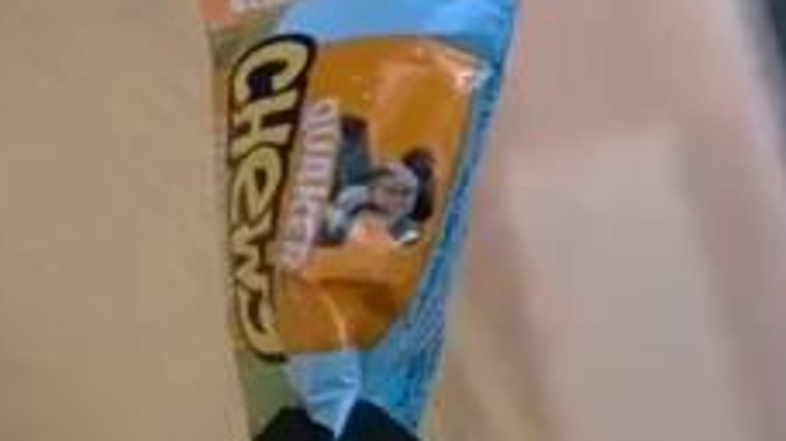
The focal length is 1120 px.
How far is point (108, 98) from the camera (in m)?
0.176
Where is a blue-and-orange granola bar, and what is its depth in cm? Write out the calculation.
Location: (353, 118)
Opposite edges: (218, 144), (480, 156)
Span in the image = √((480 - 218)² + (156 - 144)²) = 262 px
True span ≈ 2.7 cm
Distance = focal length · true span / span in the image = 1120 · 2.7 / 262 = 11.5 cm
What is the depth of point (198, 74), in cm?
17.8
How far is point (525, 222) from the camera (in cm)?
17.8
